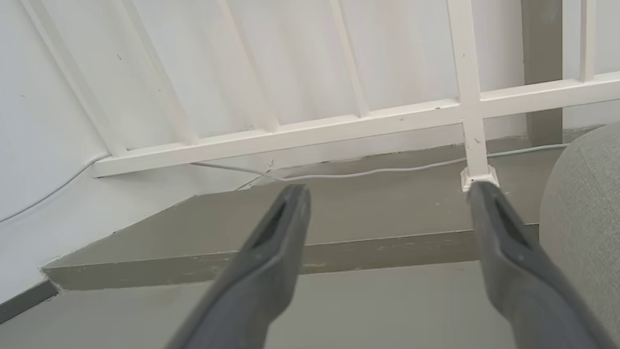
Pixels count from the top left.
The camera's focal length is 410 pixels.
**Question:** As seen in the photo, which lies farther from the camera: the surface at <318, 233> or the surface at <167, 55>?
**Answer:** The surface at <167, 55>.

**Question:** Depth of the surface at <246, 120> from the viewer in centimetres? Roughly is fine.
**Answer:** Approx. 113 cm.

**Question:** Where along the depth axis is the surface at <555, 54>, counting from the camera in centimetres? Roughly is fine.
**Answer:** Approx. 77 cm.

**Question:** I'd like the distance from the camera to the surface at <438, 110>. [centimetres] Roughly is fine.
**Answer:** Approx. 71 cm.

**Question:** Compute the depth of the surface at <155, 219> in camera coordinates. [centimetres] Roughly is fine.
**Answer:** Approx. 109 cm.

